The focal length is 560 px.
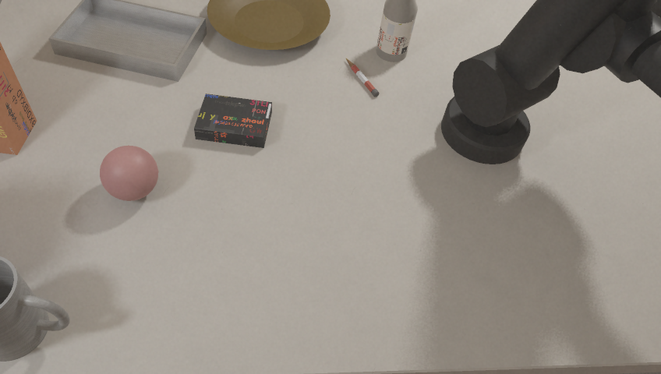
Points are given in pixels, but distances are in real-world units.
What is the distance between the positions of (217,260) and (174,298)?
2.57 inches

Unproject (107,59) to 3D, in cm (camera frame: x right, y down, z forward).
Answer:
(-32.8, -18.7, 82.2)

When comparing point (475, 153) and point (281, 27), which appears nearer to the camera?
point (475, 153)

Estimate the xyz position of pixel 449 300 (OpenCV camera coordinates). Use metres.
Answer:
(0.137, 0.131, 0.646)

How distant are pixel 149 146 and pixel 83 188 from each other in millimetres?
101

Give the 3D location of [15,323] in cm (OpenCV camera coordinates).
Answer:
(-29.5, 12.8, 52.4)

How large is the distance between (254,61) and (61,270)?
419 mm

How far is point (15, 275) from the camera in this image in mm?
516

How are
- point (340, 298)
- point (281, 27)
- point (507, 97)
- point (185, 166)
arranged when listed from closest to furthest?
1. point (340, 298)
2. point (507, 97)
3. point (185, 166)
4. point (281, 27)

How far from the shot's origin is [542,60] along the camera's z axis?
2.096 feet

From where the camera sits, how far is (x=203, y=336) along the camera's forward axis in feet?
1.949

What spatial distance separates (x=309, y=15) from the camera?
938 mm

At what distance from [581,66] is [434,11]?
0.411 metres

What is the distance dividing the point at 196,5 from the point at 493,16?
51.9 centimetres

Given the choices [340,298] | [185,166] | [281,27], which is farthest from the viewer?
[281,27]

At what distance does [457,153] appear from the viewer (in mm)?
787

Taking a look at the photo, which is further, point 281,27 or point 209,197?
point 281,27

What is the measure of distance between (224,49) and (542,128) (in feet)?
1.638

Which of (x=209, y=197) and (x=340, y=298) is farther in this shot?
(x=209, y=197)

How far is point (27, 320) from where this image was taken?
1.771 ft

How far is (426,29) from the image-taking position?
95.5 centimetres

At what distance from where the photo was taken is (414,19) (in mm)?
846

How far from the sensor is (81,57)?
83.0 centimetres
